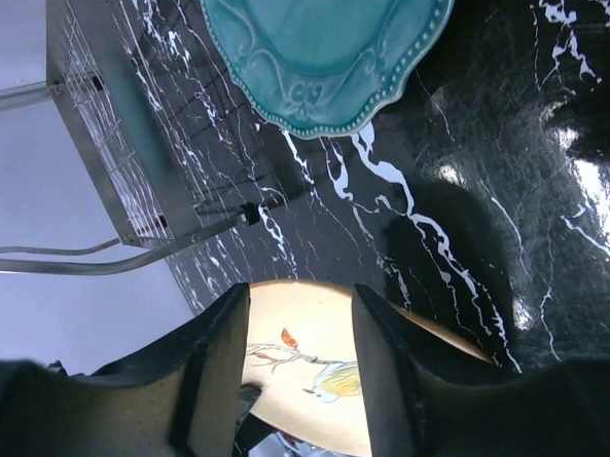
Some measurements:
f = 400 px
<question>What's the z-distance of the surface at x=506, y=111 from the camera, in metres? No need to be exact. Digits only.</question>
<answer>0.17</answer>
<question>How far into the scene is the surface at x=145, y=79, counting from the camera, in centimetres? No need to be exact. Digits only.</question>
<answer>50</answer>
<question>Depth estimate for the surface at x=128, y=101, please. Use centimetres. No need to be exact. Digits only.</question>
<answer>37</answer>
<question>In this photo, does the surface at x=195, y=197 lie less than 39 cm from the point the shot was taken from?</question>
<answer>nope</answer>
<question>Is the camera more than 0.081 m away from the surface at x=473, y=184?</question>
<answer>yep</answer>
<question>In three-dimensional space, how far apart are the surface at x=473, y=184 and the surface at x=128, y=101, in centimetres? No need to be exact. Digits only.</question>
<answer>31</answer>
